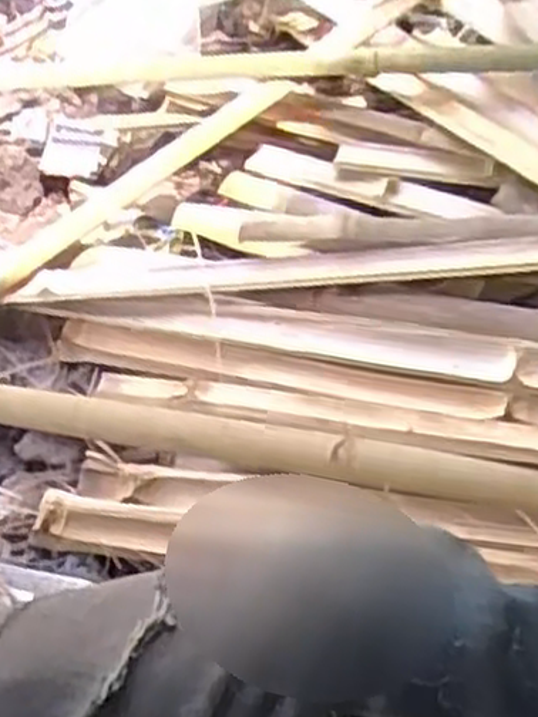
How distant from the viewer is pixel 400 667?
0.47m

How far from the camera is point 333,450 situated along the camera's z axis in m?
0.80

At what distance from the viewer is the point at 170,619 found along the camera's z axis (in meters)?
0.48

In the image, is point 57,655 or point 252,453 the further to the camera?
point 252,453

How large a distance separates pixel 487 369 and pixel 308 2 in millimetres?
590

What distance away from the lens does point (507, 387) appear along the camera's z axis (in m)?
0.82

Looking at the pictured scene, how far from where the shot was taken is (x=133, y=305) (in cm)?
91.5

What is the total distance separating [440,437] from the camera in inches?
31.47

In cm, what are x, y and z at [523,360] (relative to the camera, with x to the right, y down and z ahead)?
(19.6, 0.4, 81.9)

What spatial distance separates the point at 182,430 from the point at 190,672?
380 millimetres

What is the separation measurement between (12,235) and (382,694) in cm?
69.1

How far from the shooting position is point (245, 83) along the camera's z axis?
106.5cm

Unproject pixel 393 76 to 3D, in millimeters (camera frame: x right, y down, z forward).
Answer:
(120, -274, 1053)

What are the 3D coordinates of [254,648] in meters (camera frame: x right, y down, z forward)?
(-0.007, 0.138, 0.480)

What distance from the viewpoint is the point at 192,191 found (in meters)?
1.06

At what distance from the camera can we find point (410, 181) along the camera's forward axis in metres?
1.00

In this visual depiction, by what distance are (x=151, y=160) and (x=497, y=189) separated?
1.139ft

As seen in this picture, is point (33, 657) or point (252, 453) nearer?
point (33, 657)

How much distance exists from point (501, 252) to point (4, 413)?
438 mm

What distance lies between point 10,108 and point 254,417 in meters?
0.52
